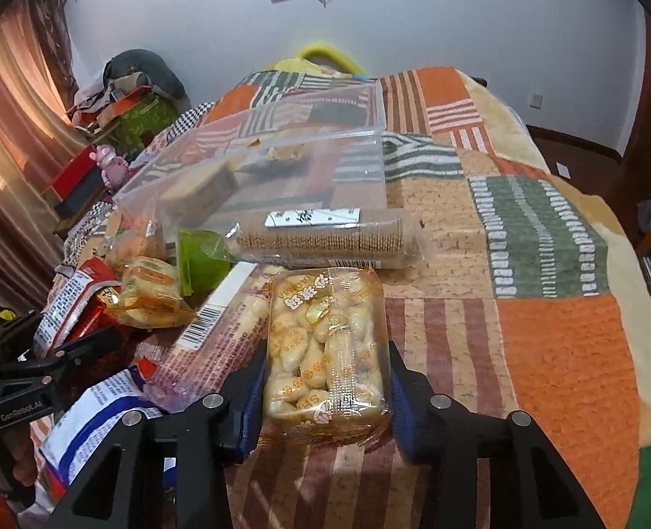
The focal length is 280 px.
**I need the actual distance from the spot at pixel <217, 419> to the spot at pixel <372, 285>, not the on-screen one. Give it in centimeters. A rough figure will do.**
8 centimeters

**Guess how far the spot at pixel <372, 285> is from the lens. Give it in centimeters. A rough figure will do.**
12 centimeters

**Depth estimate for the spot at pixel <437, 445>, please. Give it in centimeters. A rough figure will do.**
6 centimeters

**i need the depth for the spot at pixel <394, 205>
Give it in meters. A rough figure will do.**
0.21 meters

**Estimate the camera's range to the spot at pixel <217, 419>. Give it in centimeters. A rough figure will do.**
7 centimeters

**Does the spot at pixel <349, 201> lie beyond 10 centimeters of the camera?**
yep

